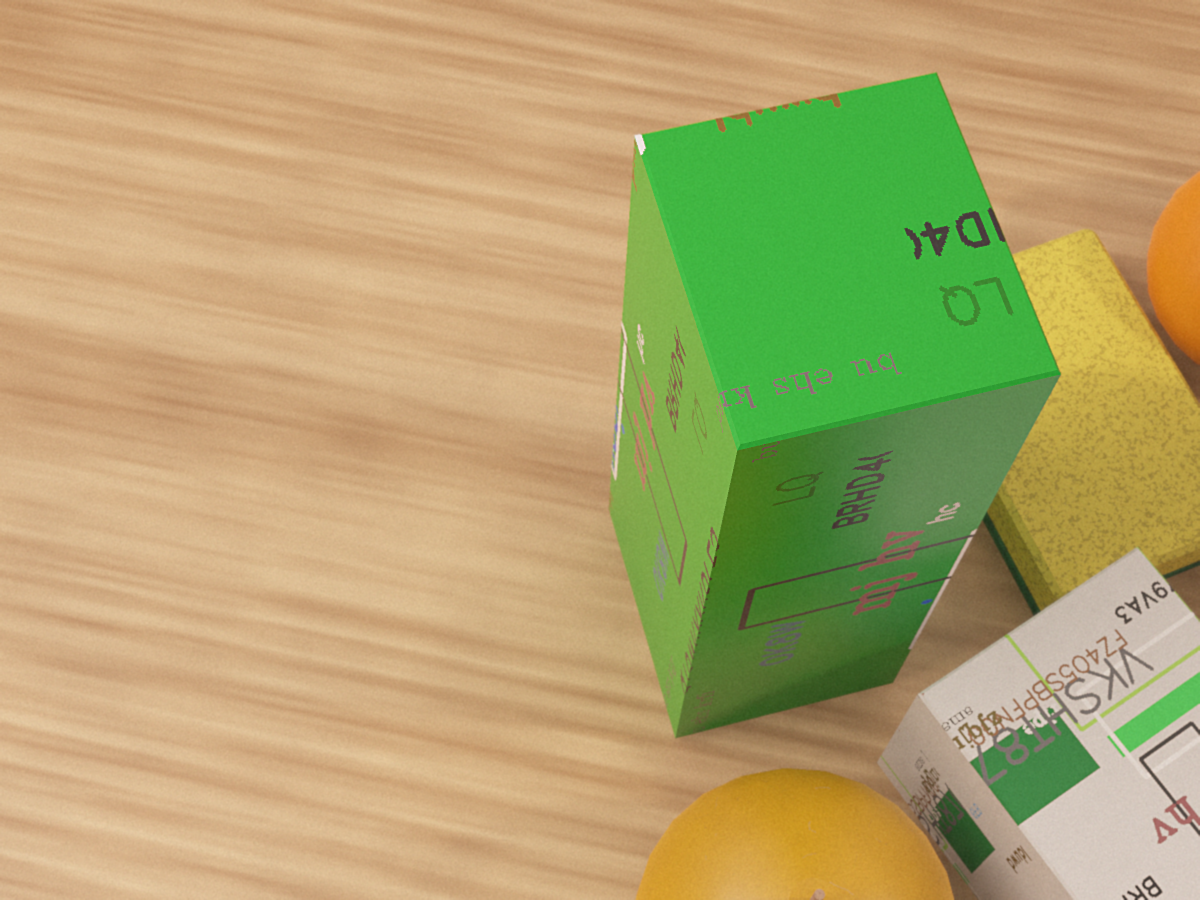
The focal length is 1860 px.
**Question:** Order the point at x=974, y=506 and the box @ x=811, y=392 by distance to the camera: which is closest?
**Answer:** box @ x=811, y=392

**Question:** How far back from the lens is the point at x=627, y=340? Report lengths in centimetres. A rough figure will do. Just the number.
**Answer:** 46

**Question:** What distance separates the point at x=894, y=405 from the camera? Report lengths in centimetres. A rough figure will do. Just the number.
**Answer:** 36

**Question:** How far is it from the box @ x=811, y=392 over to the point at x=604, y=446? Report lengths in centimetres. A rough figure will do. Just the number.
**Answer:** 22

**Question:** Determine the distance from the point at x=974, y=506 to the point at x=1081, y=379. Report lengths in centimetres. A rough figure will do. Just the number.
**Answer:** 16

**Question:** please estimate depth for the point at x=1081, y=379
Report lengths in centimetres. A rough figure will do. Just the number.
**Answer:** 57

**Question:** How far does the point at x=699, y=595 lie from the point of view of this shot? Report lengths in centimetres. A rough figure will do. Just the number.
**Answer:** 44

